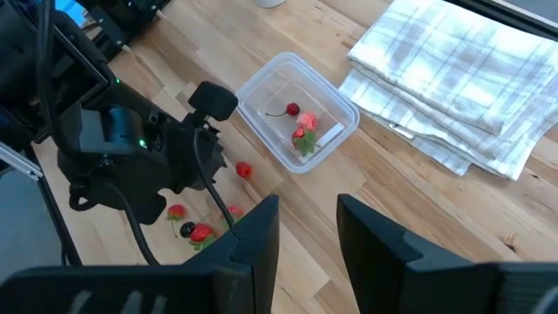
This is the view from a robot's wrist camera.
Query: Which is closer to where the photo was taken from, the surface at (x=302, y=179) or the surface at (x=97, y=233)?
Result: surface at (x=302, y=179)
Query: Which is nearer to the camera, would you say: the surface at (x=495, y=132) or the surface at (x=15, y=174)?
Result: surface at (x=495, y=132)
Query: If you measured straight from the surface at (x=97, y=233) to the surface at (x=15, y=174) with a ruler, what would you get in centimetres? Just the number.
Result: 30.5
Query: Let me know the depth of the surface at (x=78, y=107). In centimetres, please. Just the number.
Result: 21.5
Query: What's the distance from my viewpoint to the surface at (x=48, y=69) in centimetres? Just the number.
Result: 19.6
Query: Estimate how far the surface at (x=78, y=107) lies from the surface at (x=495, y=132) in the physical scene. In centimetres, please. Just the number.
Result: 42.3
Query: From this vantage point, how far off is the surface at (x=305, y=85) in centimetres? Just the number.
Result: 46.4
Query: Estimate how far the surface at (x=48, y=69) lies from the surface at (x=305, y=85) in the physical scene. In centimetres, please. Just the number.
Result: 34.0
